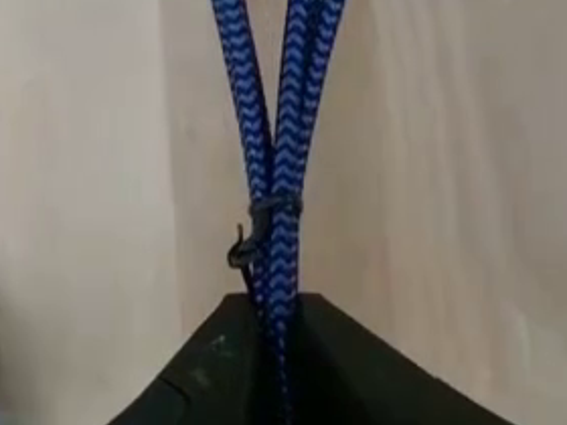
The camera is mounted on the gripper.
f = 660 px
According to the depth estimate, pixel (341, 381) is 7.7 cm from the camera.
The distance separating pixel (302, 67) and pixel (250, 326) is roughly 4.2 cm.
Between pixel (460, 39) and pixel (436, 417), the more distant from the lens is pixel (460, 39).
